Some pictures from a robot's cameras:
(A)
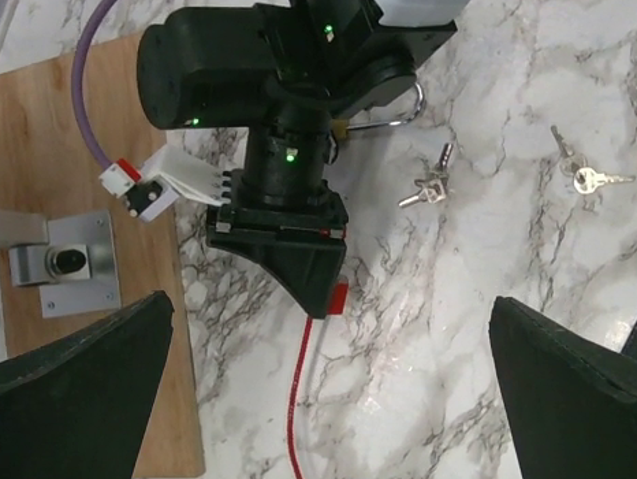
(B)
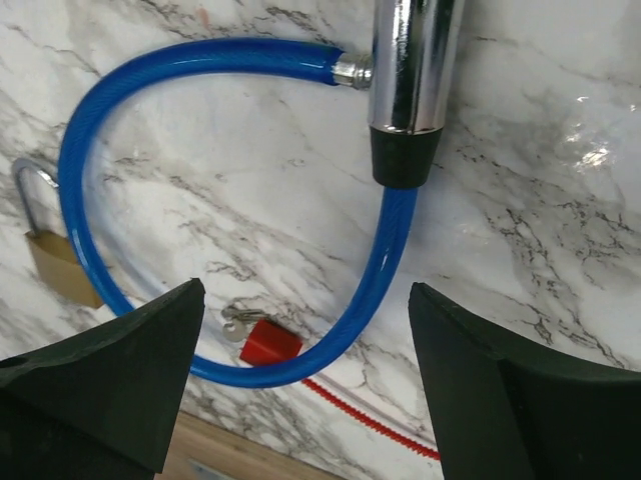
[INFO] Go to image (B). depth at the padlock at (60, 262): 27.0 cm.
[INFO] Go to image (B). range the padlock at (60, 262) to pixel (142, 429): 22.0 cm.
